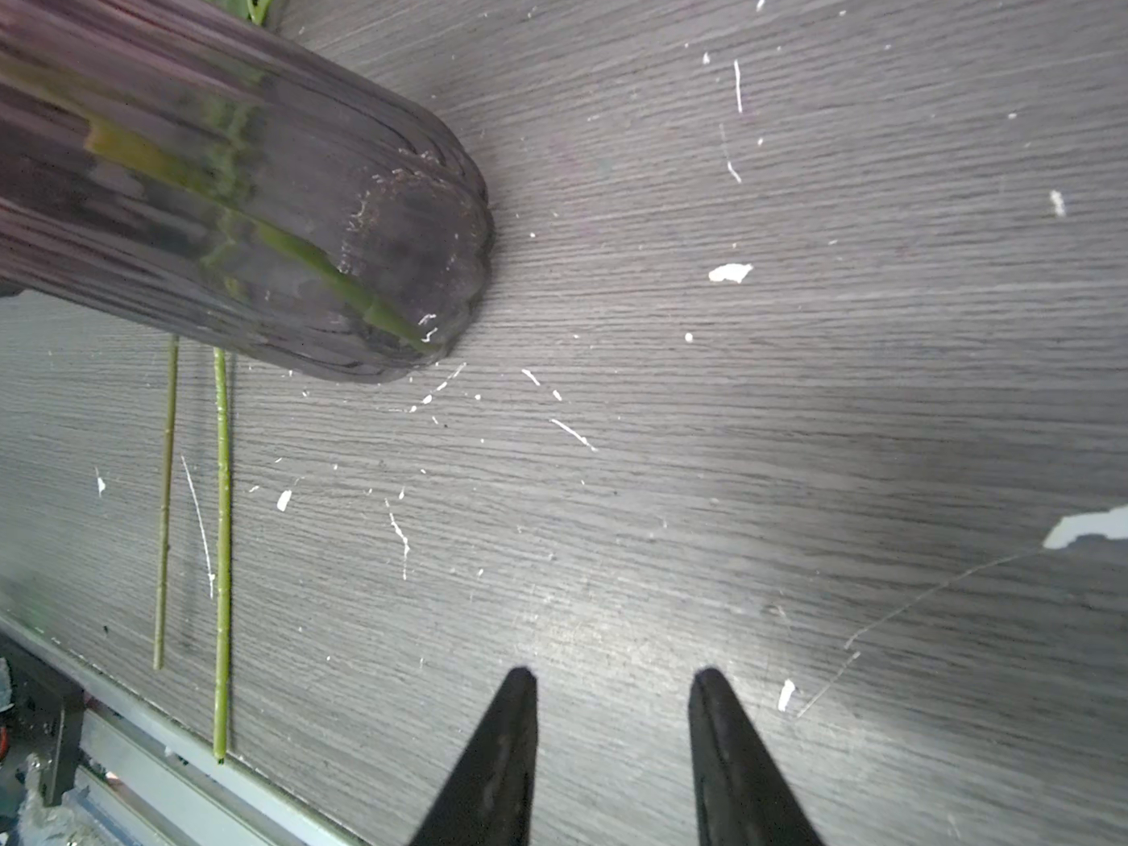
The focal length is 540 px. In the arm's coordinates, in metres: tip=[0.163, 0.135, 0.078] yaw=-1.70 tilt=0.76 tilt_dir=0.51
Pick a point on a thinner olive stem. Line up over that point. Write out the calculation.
Thinner olive stem: at (167, 483)
Where the gripper would land: (735, 593)
Gap right in the image: about -0.325 m
Gap up in the image: about 0.024 m
Image right, in the arm's axes = (cos(yaw), sin(yaw)) = (cos(-1.70), sin(-1.70)) = (-0.129, -0.992)
Image up, in the arm's axes = (-sin(yaw), cos(yaw)) = (0.992, -0.129)
Move = gap right * image right + gap up * image up = -0.325 * (-0.129, -0.992) + 0.024 * (0.992, -0.129) = (0.066, 0.319) m
Target = tip + move = (0.163, 0.135) + (0.066, 0.319) = (0.229, 0.454) m
Length of the move = sqrt(0.066^2 + 0.319^2) = 0.326 m
Already lined up (within 0.02 m)? 0.326 >= 0.02, so no
